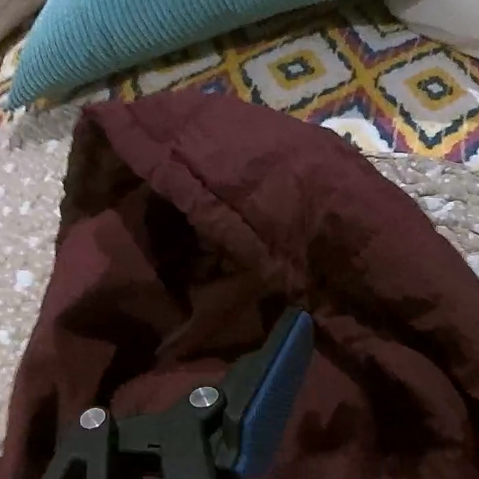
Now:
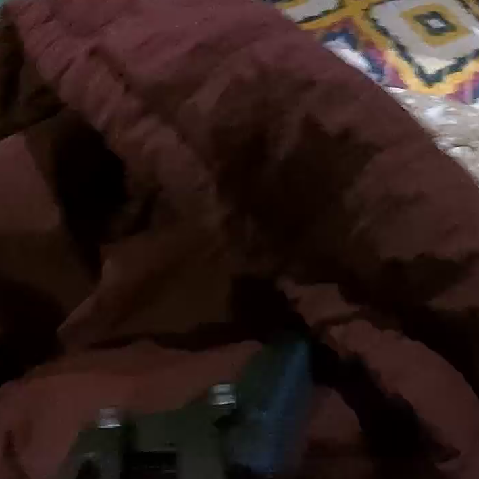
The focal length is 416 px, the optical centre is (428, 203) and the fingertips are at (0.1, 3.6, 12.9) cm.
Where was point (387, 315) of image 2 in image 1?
[389, 332]
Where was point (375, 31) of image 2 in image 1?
[383, 99]
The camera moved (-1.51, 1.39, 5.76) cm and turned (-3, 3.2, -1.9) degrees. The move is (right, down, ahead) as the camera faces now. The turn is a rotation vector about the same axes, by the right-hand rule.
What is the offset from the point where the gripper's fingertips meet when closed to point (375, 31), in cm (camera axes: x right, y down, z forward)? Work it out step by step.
In image 1: (383, 99)
Lens distortion: too large to triangulate
Estimated depth ≈ 26.0 cm
Right of the camera ≈ -3.5 cm
Down from the camera ≈ -11.5 cm
Offset = (right, down, depth) - fingertips = (-3.5, -11.5, 26.0) - (0.1, 3.6, 12.9) = (-3.6, -15.1, 13.1) cm
Between the fingers? no
